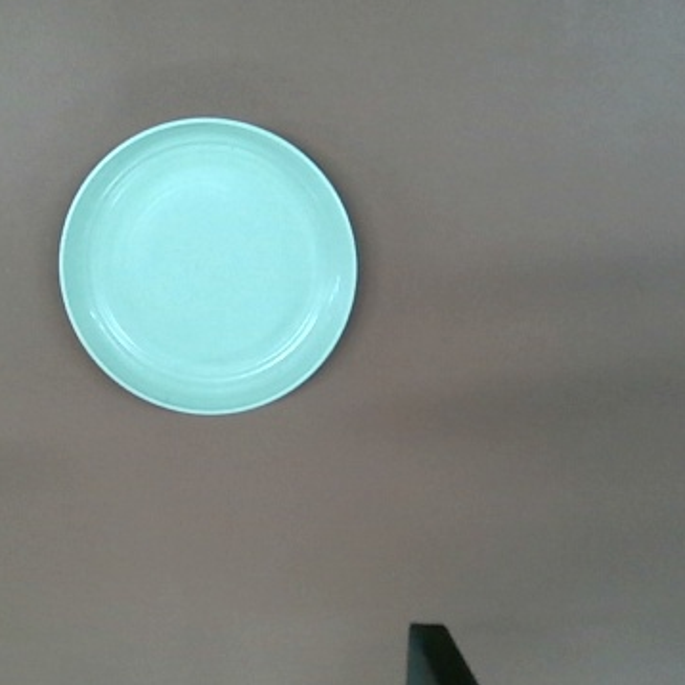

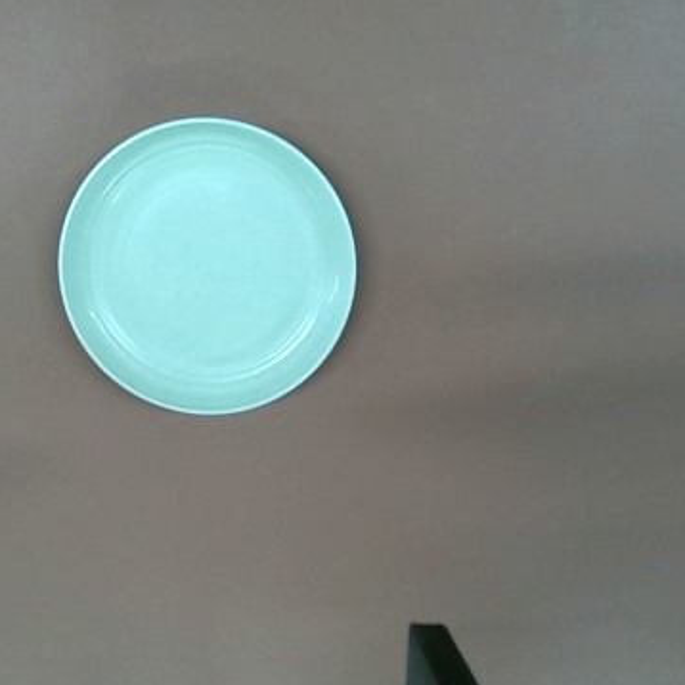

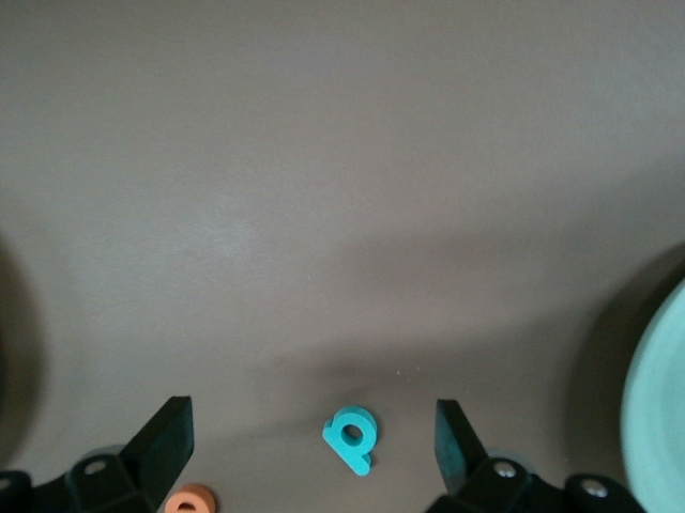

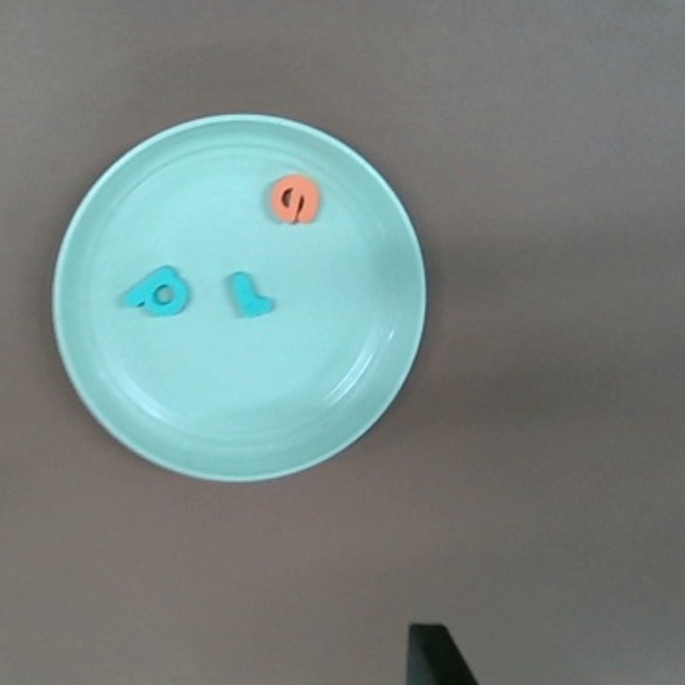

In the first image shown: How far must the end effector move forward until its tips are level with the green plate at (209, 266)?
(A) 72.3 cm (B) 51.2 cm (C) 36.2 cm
C
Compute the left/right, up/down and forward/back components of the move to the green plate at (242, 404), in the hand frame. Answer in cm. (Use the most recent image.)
right by 1.1 cm, then up by 0.9 cm, then forward by 27.1 cm
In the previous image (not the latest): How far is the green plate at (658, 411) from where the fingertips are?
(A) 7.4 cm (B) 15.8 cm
B
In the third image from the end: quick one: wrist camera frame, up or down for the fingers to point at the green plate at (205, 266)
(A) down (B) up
B
